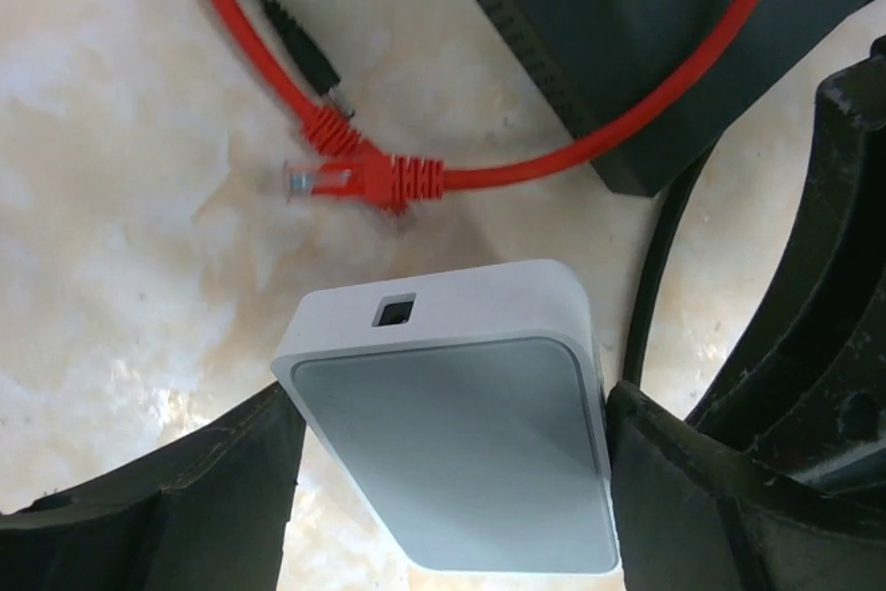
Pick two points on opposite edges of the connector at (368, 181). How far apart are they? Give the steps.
Real span ≈ 4.2 cm
Endpoints: (286, 172), (443, 190)
Apparent span = √((443 − 286)² + (190 − 172)²) = 158 px
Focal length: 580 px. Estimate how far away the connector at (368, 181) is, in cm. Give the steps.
Depth = focal length × real span ÷ apparent span = 580 × 4.2 ÷ 158 = 15.4 cm
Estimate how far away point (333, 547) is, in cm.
21.1
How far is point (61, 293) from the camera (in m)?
0.165
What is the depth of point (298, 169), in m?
0.154
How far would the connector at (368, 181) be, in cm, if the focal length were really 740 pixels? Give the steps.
Depth = focal length × real span ÷ apparent span = 740 × 4.2 ÷ 158 = 19.7 cm
